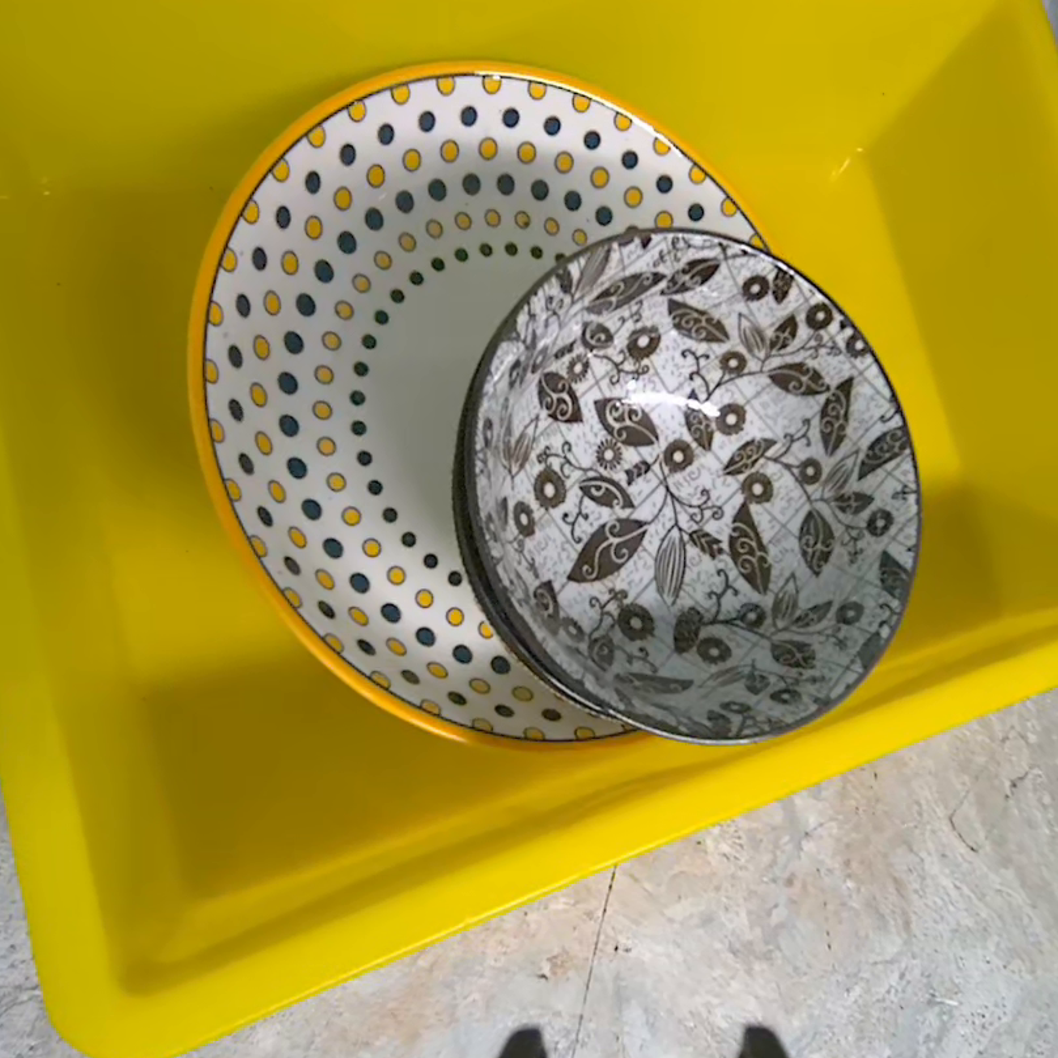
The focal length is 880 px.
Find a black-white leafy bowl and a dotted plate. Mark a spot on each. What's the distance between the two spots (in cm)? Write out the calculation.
Black-white leafy bowl: pixel (688, 467), depth ≈ 25.9 cm
Dotted plate: pixel (426, 195), depth ≈ 28.9 cm
Offset in the image plane ≈ 12.0 cm
Depth offset = 28.9 − 25.9 = 3.0 cm
Total distance = √(offset in the image plane² + depth offset²) = √(12.0² + 3.0²) = 12.4 cm
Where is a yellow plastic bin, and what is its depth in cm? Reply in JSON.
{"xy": [260, 838], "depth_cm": 26.5}
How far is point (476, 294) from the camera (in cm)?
29.3
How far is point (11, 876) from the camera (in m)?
0.248
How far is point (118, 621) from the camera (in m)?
0.263
